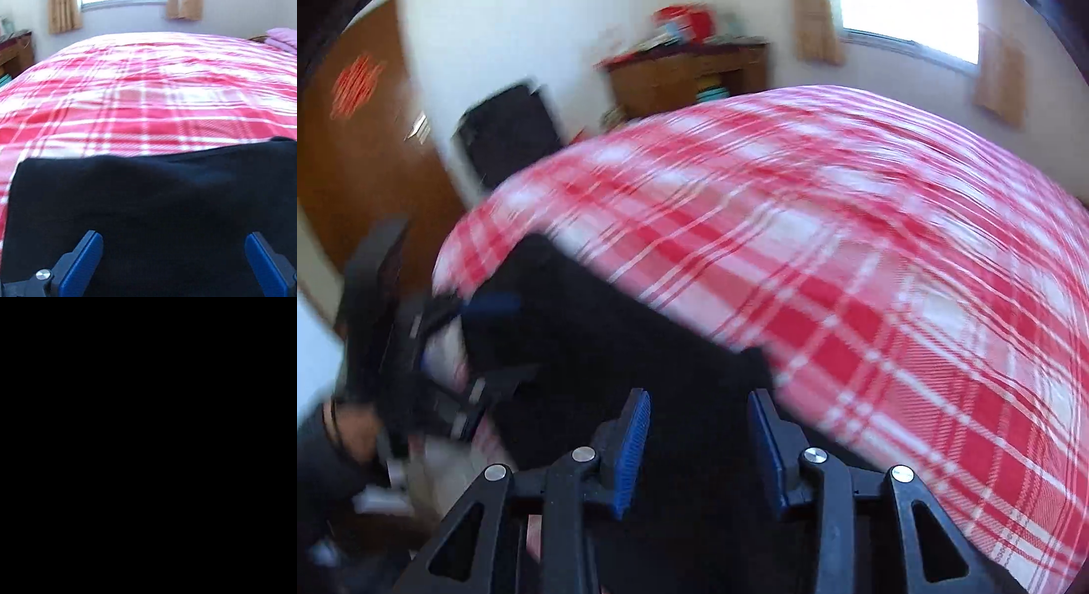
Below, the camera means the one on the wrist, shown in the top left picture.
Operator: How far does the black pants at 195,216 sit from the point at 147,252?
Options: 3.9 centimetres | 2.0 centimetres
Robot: 3.9 centimetres
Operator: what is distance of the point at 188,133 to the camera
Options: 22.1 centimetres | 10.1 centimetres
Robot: 22.1 centimetres
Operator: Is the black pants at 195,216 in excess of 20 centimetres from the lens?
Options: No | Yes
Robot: No
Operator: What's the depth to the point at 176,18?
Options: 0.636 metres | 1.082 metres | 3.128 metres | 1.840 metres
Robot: 1.840 metres
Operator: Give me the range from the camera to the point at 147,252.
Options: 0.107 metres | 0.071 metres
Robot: 0.107 metres
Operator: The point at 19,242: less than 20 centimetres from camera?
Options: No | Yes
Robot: Yes
